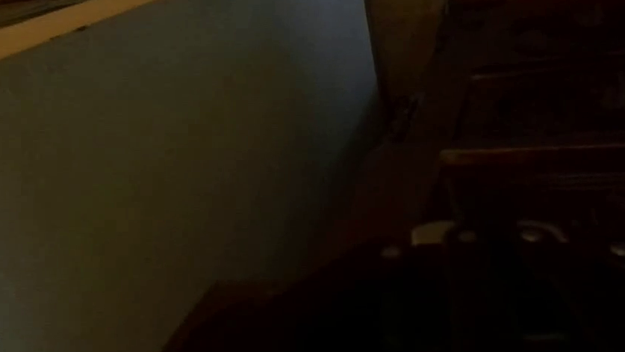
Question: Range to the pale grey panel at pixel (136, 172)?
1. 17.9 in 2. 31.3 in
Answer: 1. 17.9 in

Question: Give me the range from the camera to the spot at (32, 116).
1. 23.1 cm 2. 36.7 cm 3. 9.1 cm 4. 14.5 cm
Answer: 2. 36.7 cm

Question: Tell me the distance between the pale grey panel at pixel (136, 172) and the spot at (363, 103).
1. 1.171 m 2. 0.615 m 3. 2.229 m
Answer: 2. 0.615 m

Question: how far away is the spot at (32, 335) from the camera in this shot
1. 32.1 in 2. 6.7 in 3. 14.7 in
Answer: 3. 14.7 in

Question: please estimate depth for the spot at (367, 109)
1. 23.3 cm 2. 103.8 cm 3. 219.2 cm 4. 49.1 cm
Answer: 2. 103.8 cm

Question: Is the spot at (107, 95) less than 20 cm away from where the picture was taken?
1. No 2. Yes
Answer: 1. No

